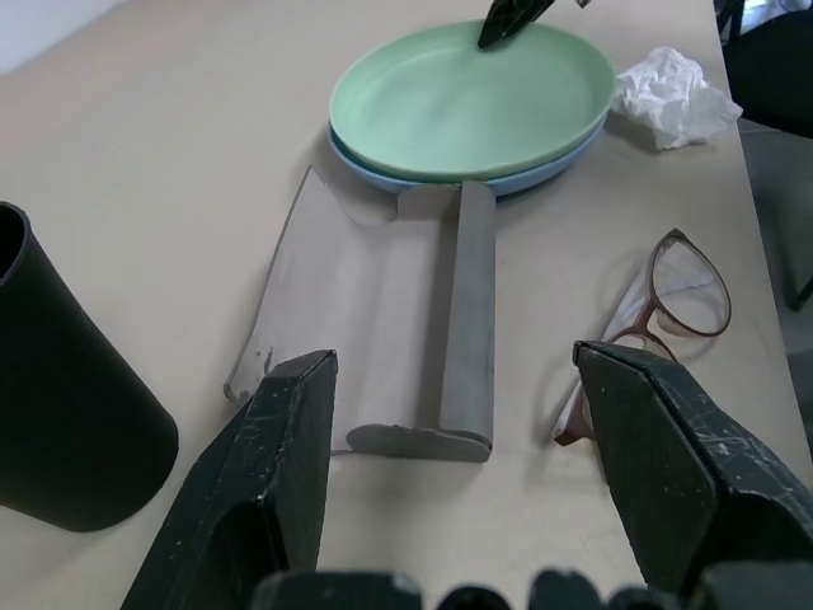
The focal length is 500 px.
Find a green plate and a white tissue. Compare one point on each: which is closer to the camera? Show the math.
Green plate: pixel (436, 108), depth ≈ 35.2 cm
White tissue: pixel (665, 94), depth ≈ 31.9 cm
Comparison: 31.9 < 35.2
Closer: white tissue
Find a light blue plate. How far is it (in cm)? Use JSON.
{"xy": [521, 181], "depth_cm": 27.0}
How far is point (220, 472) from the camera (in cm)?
6.3
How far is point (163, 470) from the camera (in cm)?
20.4
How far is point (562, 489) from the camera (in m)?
0.180
